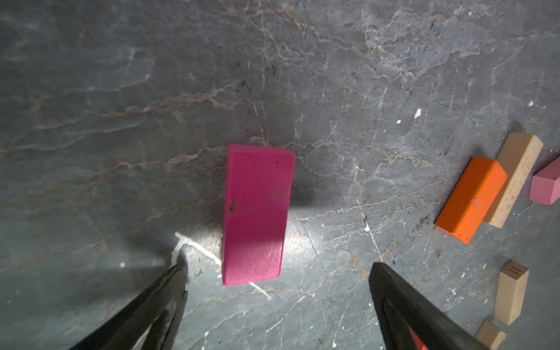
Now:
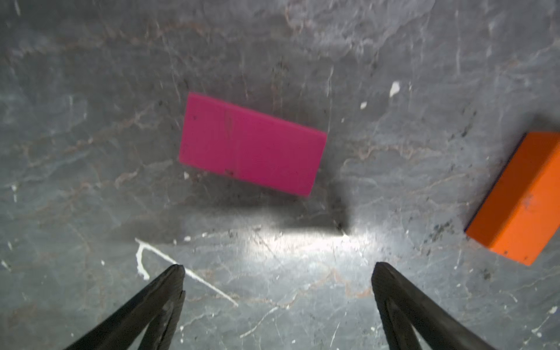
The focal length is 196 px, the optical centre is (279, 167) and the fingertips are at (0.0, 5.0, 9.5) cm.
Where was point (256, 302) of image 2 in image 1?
[288, 293]
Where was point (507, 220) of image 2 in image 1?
[462, 214]
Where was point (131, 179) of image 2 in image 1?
[189, 162]
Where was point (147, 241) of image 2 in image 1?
[190, 236]
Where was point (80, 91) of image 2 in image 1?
[148, 46]
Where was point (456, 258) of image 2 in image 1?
[426, 242]
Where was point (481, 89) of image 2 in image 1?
[458, 124]
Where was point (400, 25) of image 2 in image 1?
[429, 67]
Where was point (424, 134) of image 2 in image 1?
[427, 150]
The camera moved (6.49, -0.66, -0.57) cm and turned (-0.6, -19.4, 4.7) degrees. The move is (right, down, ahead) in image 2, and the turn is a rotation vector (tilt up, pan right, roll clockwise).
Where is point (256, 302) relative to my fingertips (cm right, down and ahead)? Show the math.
Match in image 1: (288, 293)
Lens distortion: small
With the camera's turn undone = (288, 293) rotated by (0.6, 19.4, -4.7) degrees = (369, 297)
Parallax in x = 369 - 256 = 113 px
Pixels from centre = 369 - 279 = 90 px
Depth = (focal length × move right - pixels from centre × move ahead) / parallax = (196 × 6.49 - 90 × (-0.57)) / 113 = (1272.04 - (-51.3)) / 113 = 1323.34 / 113 = 11.7 cm
Right of the camera ≈ -1.4 cm
Down from the camera ≈ 7.6 cm
Offset = (right, down, depth) - fingertips = (-1.4, 7.6, 11.7) - (0.0, 5.0, 9.5) = (-1.4, 2.6, 2.2) cm
Is that point where the fingertips would close? no
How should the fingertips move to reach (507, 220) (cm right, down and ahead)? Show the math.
Match in image 1: (462, 214)
Lens distortion: small
With the camera's turn undone = (462, 214) rotated by (0.6, 19.4, -4.7) degrees = (660, 211)
Parallax in x = 660 - 507 = 153 px
Pixels from centre = 660 - 279 = 381 px
Depth = (focal length × move right - pixels from centre × move ahead) / parallax = (196 × 6.49 - 381 × (-0.57)) / 153 = (1272.04 - (-217.17)) / 153 = 1489.21 / 153 = 9.7 cm
Right of the camera ≈ 11.4 cm
Down from the camera ≈ 2.5 cm
Offset = (right, down, depth) - fingertips = (11.4, 2.5, 9.7) - (0.0, 5.0, 9.5) = (11.4, -2.5, 0.2) cm
Is that point where the fingertips would close? no
